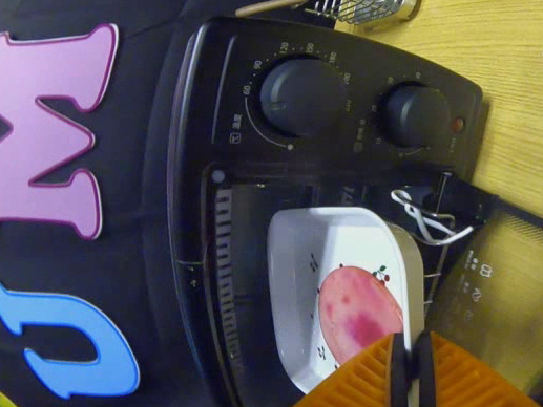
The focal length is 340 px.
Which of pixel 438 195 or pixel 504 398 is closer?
pixel 504 398

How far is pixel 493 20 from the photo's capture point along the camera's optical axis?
0.606 feet

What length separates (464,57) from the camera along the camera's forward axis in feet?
0.704

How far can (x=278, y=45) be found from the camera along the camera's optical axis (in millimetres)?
137

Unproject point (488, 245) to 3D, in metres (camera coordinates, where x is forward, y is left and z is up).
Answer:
(0.195, -0.143, -0.035)

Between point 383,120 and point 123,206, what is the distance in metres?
0.506

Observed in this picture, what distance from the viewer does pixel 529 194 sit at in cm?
17.1

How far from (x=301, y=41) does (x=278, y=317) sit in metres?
0.220

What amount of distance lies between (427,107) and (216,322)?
0.173 m

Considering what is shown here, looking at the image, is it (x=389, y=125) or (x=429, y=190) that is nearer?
(x=389, y=125)

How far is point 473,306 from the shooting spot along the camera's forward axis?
0.205 meters

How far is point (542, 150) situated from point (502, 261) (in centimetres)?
9.0

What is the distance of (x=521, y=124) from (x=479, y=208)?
77 mm

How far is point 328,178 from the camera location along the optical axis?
0.173 meters

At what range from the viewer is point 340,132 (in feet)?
0.525

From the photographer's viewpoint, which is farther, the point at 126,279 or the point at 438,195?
the point at 126,279

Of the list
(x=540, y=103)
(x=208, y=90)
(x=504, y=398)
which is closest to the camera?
(x=504, y=398)

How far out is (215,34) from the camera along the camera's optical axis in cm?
13.0

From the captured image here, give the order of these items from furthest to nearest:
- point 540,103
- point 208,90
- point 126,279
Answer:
point 126,279 > point 540,103 > point 208,90

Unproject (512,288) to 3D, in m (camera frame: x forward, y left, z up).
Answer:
(0.177, -0.150, -0.068)

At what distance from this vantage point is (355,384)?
0.327ft

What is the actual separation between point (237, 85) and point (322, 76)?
3.6 cm

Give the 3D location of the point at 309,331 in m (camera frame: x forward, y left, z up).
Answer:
(0.247, -0.022, -0.111)
